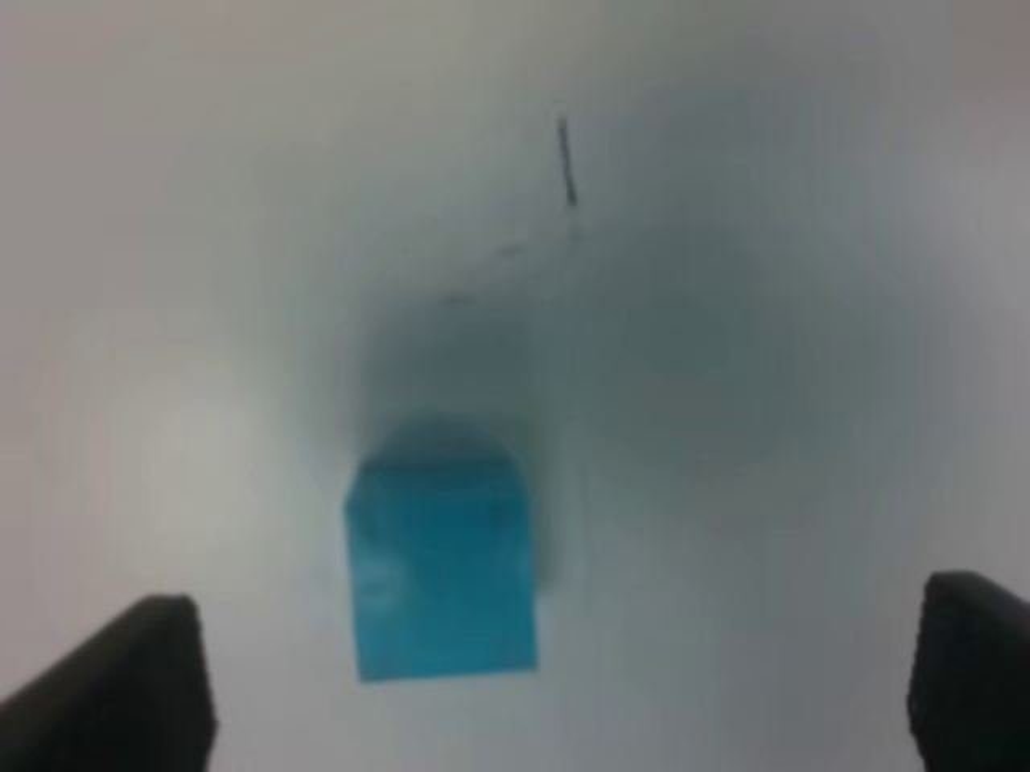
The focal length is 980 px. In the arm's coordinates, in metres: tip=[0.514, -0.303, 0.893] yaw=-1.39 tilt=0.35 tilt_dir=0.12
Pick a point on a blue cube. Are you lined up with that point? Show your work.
Blue cube: at (443, 563)
Spot straight below the gripper: (504, 505)
Offset right in the image: about -0.012 m
Offset up in the image: about -0.012 m
Image right, in the arm's axes = (cos(yaw), sin(yaw)) = (cos(-1.39), sin(-1.39)) = (0.180, -0.984)
Image up, in the arm's axes = (-sin(yaw), cos(yaw)) = (0.984, 0.180)
Move = offset right * image right + offset up * image up = -0.012 * (0.180, -0.984) + (-0.012) * (0.984, 0.180) = (-0.014, 0.010) m
New position = tip + move = (0.514, -0.303) + (-0.014, 0.010) = (0.500, -0.293) m
Length of the move = sqrt((-0.014)^2 + 0.010^2) = 0.017 m
Lined up (within 0.02 m)? 0.017 < 0.02, so yes
